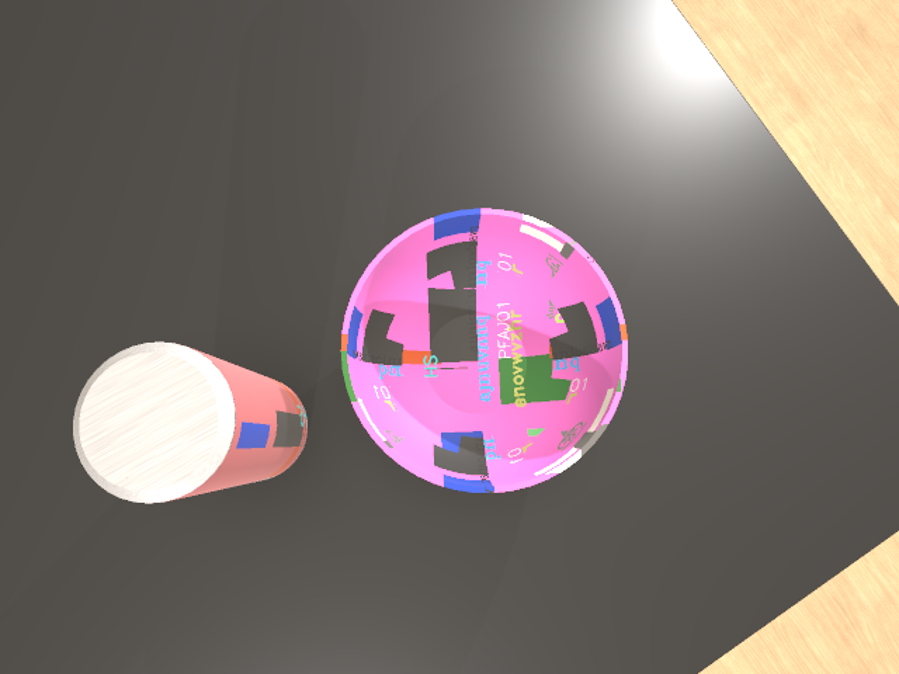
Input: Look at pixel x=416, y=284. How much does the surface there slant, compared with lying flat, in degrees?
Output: about 55 deg
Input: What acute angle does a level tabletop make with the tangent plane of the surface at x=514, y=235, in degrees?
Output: about 82 deg
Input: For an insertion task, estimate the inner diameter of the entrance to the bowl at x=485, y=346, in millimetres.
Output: about 120 mm
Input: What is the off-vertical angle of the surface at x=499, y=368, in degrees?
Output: about 90 deg
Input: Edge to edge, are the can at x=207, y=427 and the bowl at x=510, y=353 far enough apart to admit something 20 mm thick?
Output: yes
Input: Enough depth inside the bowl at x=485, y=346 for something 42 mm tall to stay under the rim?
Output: yes
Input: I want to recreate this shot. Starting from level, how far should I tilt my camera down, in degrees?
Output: about 81 deg
